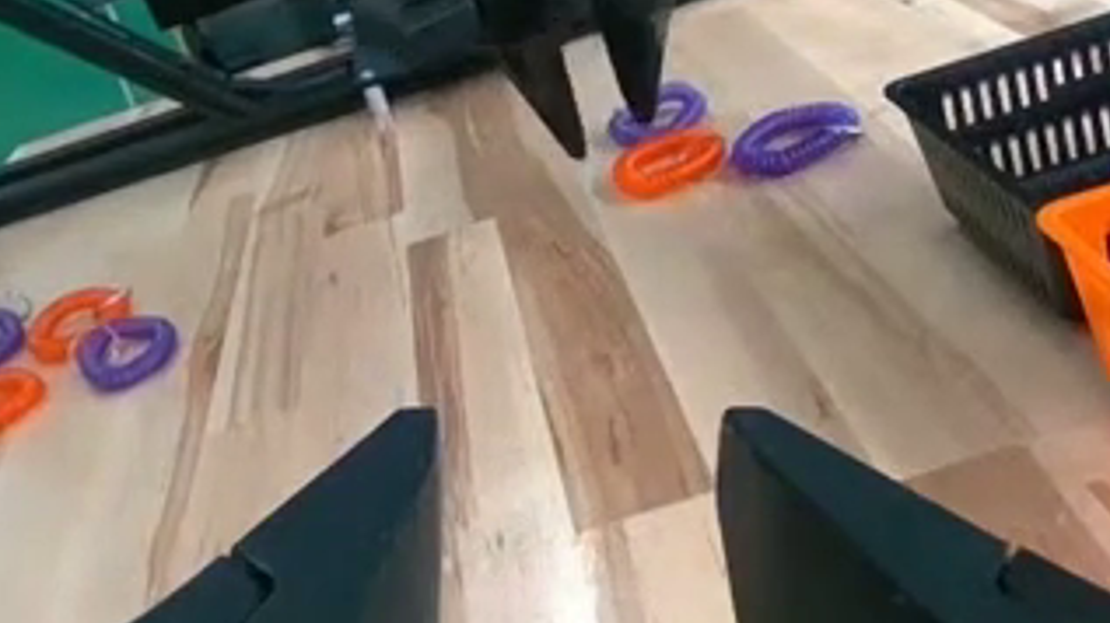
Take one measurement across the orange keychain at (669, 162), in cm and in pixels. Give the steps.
Actual span ≈ 5.4 cm
Opposite edges: (614, 184), (722, 141)
Apparent span = √((722 − 614)² + (184 − 141)²) = 116 px
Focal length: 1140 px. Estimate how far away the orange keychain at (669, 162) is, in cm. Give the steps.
Depth = focal length × actual span / apparent span = 1140 × 5.4 / 116 = 53.1 cm
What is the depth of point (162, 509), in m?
0.410
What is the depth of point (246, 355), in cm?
49.2
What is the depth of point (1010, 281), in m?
0.375
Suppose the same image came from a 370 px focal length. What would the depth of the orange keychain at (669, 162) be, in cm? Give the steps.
Depth = focal length × actual span / apparent span = 370 × 5.4 / 116 = 17.2 cm
